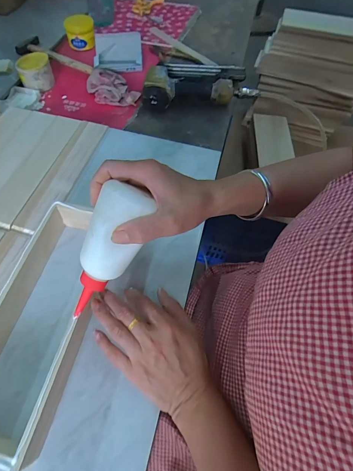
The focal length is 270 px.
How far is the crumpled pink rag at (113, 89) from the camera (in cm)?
65.2
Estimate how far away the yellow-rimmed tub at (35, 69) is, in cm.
67.5
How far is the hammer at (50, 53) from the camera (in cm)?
72.8
